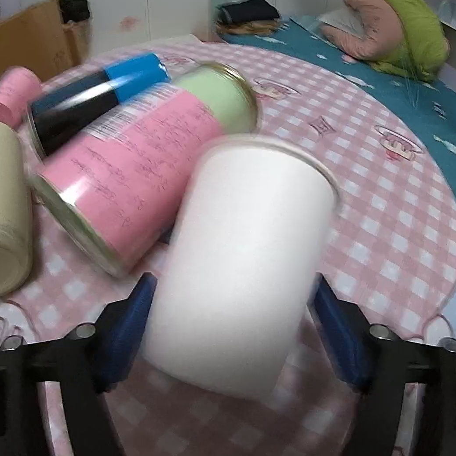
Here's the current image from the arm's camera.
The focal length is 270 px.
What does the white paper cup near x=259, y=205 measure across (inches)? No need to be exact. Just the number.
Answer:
2
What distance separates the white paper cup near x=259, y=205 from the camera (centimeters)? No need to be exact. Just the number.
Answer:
9
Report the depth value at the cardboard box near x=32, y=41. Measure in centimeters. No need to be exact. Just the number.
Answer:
56
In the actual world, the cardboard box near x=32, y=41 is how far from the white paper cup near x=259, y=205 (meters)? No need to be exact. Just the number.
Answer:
0.97
